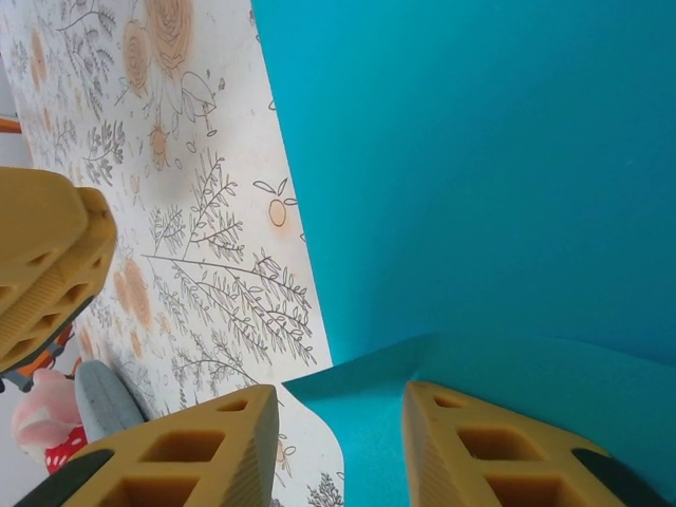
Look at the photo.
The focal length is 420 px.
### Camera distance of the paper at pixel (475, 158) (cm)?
7.1 centimeters

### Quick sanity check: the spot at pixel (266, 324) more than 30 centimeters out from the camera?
no

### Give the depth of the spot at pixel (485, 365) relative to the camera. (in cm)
7.8 centimeters

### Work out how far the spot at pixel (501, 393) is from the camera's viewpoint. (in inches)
3.0 inches

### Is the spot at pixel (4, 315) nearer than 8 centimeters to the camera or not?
no

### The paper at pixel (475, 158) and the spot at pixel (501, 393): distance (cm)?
4.3 centimeters

